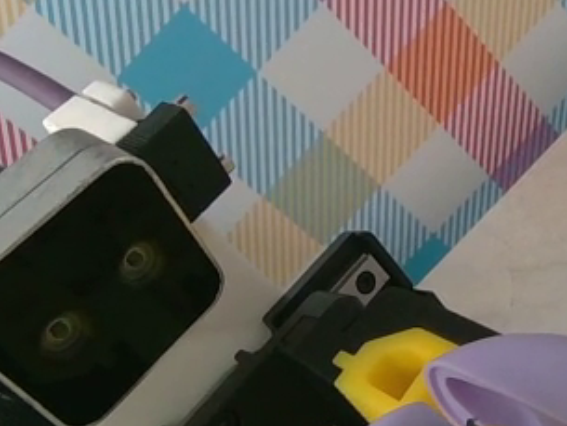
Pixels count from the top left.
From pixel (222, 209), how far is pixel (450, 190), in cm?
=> 24.0cm or so.
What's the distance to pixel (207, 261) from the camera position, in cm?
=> I'd estimate 15.0cm.
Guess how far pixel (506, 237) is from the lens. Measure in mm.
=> Its depth is about 665mm.
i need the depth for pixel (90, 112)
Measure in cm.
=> Roughly 16.7cm from the viewpoint.
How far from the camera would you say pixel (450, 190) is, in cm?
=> The camera is 76.4cm from pixel (450, 190).
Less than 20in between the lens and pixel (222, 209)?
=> No
